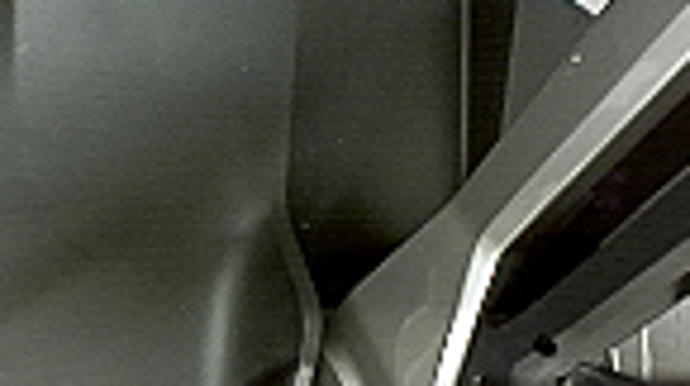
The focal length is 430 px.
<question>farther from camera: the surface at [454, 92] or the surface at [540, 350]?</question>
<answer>surface at [454, 92]</answer>
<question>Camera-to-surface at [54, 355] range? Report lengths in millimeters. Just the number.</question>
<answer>189</answer>
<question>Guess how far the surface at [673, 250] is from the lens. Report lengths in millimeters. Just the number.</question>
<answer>130</answer>
